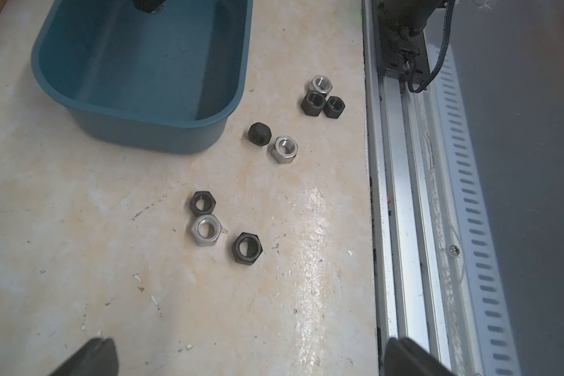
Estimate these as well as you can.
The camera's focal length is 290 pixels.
If the robot picked up the silver nut at column 207, row 220, it would carry it to the small black nut at column 314, row 98 by moving it to the right in the frame.
Sliding the silver nut at column 207, row 220 over to the small black nut at column 314, row 98 would move it in the image in this vertical direction: up.
